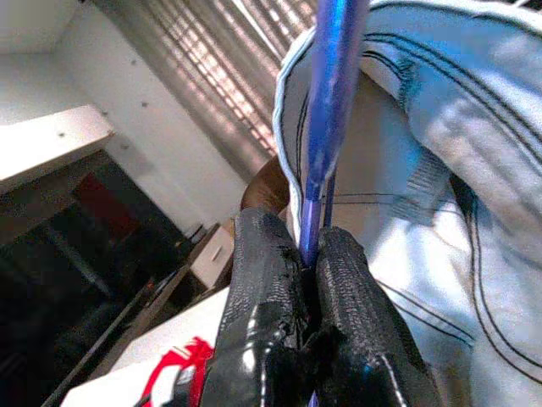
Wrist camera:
Q: The point at 325,103 — depth?
A: 0.068 meters from the camera.
Q: So how far away from us is the point at 461,257 in this picture?
A: That's 0.135 meters.
Q: Judging from the image, how far is the point at 461,257 from the point at 328,72?
A: Approximately 0.105 meters.
Q: The point at 330,312 — depth?
A: 0.063 meters or so.
Q: How far does the camera sit from the point at 328,72?
A: Looks like 0.065 meters.
Q: How far away from the viewer does the point at 320,320 sit?
A: The point at 320,320 sits about 0.069 meters away.
Q: Depth of the point at 340,106 from the viewer?
A: About 0.068 meters.
